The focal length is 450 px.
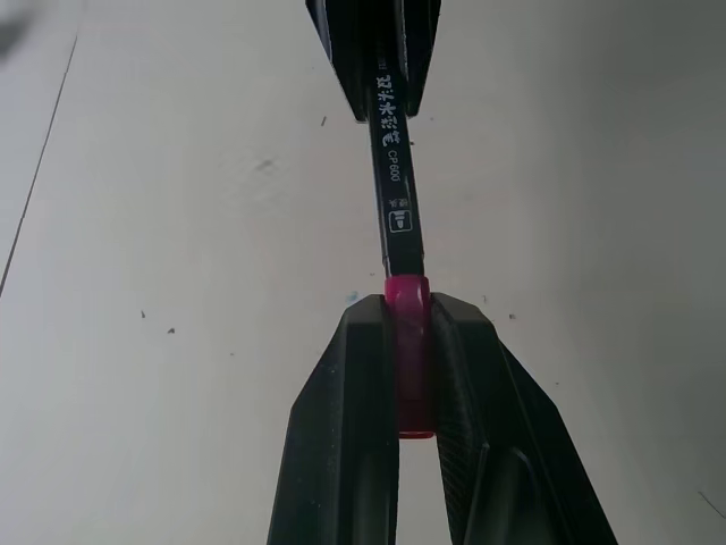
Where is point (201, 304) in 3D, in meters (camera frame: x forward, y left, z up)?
(0.174, 0.063, -0.012)

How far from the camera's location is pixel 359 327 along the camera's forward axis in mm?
77

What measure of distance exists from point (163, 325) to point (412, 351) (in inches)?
4.93

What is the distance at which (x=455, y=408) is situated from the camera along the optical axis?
0.232 feet

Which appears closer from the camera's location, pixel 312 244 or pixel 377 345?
pixel 377 345

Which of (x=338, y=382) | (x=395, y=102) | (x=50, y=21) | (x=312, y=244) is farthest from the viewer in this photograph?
(x=50, y=21)

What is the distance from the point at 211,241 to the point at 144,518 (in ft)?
0.339

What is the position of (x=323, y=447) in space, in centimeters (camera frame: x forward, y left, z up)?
(6.0, 0.5, -2.3)

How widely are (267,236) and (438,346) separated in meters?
0.113

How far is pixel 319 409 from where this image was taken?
0.066m

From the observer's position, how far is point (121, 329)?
182 millimetres

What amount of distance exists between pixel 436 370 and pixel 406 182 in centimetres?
4.2

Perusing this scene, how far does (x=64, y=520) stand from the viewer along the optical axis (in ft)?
0.493

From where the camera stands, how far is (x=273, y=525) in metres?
0.055

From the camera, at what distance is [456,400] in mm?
70

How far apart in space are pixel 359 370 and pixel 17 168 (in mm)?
306

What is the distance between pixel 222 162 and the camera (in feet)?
0.684

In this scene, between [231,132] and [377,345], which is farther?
[231,132]

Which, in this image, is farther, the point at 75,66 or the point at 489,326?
the point at 75,66

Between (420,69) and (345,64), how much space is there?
19 mm

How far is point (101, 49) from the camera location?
308 mm

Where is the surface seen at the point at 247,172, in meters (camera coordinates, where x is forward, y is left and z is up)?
(0.200, 0.051, 0.046)

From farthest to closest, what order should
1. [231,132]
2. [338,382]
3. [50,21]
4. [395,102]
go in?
[50,21] → [231,132] → [395,102] → [338,382]
